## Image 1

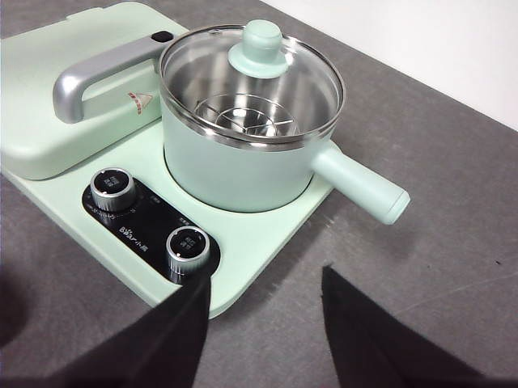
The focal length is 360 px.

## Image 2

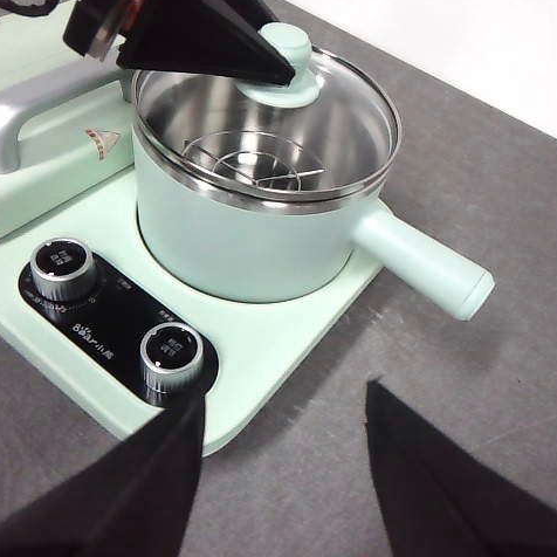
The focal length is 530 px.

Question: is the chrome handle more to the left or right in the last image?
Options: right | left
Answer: left

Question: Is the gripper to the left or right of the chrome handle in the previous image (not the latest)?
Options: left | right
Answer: right

